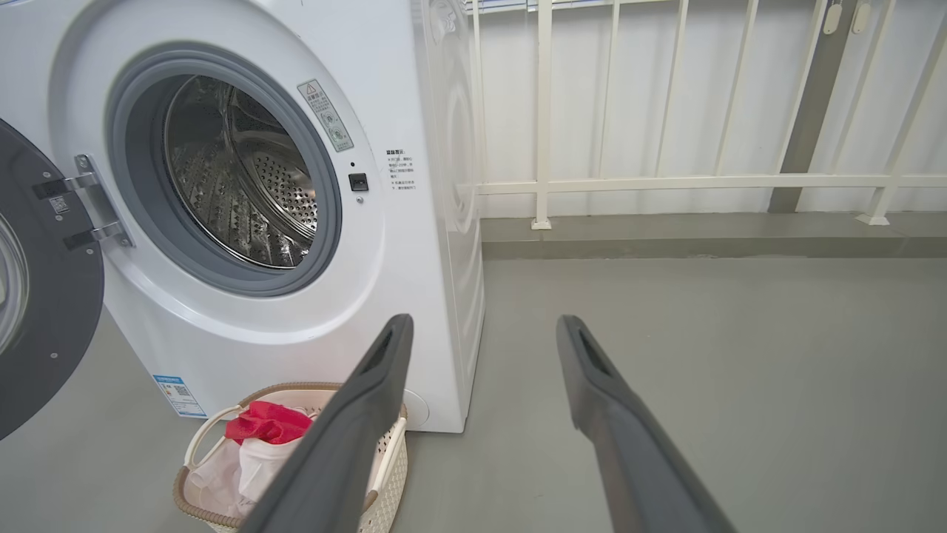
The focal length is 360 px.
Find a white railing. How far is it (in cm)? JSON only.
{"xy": [541, 183], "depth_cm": 130.6}
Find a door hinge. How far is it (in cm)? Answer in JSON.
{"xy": [109, 230], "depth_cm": 51.4}
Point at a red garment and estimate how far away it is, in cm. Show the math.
Position in the image: (271, 423)
Opposite edges: (268, 442), (269, 402)
Span in pixels = √((269 - 268)² + (442 - 402)²) = 40 px
Real span ≈ 5.4 cm
Distance from the camera = focal length · real span / span in pixels = 360 · 5.4 / 40 = 48.6 cm
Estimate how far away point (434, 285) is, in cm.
49.6
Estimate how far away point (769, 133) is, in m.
1.18
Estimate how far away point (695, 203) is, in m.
1.39
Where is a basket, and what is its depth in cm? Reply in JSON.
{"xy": [294, 394], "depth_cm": 61.5}
